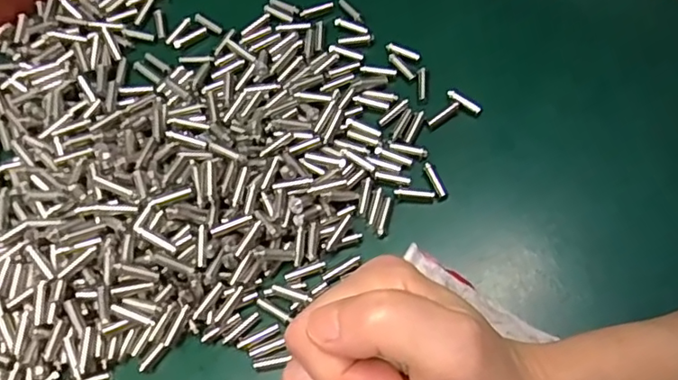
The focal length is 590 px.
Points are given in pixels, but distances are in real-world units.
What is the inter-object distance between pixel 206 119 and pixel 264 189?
0.187 feet

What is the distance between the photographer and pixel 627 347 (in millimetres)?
206

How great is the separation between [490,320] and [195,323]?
141 mm

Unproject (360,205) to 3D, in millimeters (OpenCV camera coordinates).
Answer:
(11, 8, 305)

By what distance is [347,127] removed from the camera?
32.5 cm

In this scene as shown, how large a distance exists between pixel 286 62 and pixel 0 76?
0.549 feet

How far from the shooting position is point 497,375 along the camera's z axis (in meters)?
0.17

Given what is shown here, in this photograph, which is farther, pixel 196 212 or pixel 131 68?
pixel 131 68

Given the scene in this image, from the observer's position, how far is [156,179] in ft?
0.98

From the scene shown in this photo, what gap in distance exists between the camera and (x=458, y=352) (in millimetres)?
165

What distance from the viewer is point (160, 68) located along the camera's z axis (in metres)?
0.36

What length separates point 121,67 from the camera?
1.180 ft

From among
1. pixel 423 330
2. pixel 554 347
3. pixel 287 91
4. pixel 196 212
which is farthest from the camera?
pixel 287 91

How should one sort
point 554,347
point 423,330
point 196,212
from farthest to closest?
point 196,212 > point 554,347 > point 423,330

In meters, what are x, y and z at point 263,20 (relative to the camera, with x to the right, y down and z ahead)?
(-0.044, -0.101, 0.366)

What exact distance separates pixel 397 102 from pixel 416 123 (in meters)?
0.02

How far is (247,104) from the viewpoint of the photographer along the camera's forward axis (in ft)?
1.10

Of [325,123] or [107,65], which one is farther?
[107,65]

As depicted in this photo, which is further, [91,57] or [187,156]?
[91,57]

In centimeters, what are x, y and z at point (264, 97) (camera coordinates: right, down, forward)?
(-4.1, -5.1, 33.7)

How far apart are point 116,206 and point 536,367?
210 mm

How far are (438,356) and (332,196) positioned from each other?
0.475 feet

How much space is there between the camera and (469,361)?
165 mm
